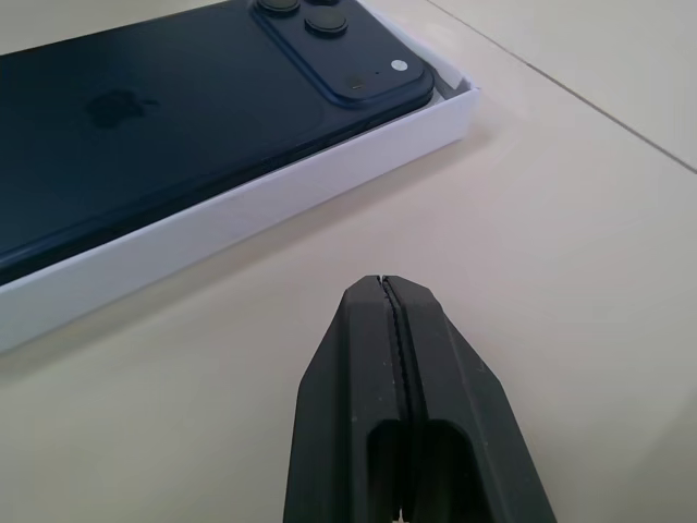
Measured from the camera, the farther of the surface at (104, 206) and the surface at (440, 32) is the surface at (440, 32).
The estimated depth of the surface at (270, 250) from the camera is 0.13 metres.
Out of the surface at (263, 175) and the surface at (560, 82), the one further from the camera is the surface at (560, 82).
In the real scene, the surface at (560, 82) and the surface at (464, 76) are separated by 0.08 metres, point to point.
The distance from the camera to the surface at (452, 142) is 0.17 metres.
